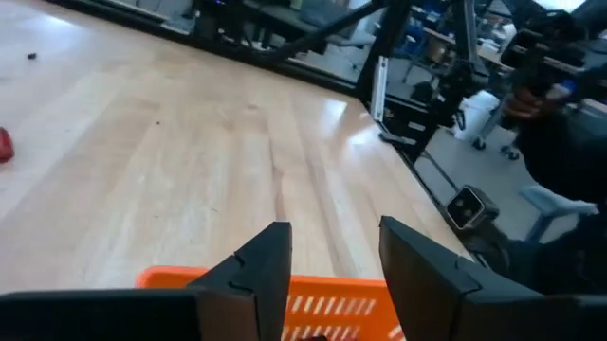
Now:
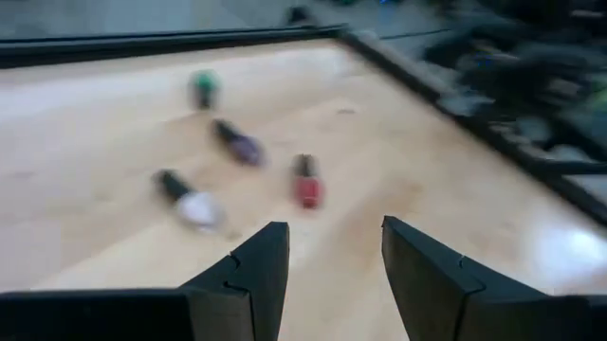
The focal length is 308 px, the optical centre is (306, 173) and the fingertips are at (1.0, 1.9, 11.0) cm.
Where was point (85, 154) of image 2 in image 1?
out of view
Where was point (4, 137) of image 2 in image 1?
out of view
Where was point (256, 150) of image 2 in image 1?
out of view
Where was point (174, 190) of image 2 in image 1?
out of view
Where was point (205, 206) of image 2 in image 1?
out of view
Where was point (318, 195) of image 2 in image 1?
[10, 145]
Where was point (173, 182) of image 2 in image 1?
out of view
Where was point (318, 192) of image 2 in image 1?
[9, 142]
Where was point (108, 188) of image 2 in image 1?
out of view
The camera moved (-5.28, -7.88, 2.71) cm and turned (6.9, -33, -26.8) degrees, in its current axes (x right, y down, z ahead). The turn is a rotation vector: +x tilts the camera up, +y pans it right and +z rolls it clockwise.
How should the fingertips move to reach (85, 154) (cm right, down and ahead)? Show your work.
Same point in image 1: out of view, so can't triangulate
Depth by eye ≈ 24.0 cm
Right of the camera ≈ -17.4 cm
Down from the camera ≈ -1.5 cm
Offset = (right, down, depth) - fingertips = (-17.4, -1.5, 24.0) - (1.0, 1.9, 11.0) = (-18.4, -3.4, 13.0) cm
If I closed now, would that point be between the fingertips? no
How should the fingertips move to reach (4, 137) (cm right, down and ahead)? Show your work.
Same point in image 1: out of view, so can't triangulate
Depth by eye ≈ 22.3 cm
Right of the camera ≈ -22.1 cm
Down from the camera ≈ -2.6 cm
Offset = (right, down, depth) - fingertips = (-22.1, -2.6, 22.3) - (1.0, 1.9, 11.0) = (-23.1, -4.5, 11.3) cm
If I closed now, would that point be between the fingertips? no
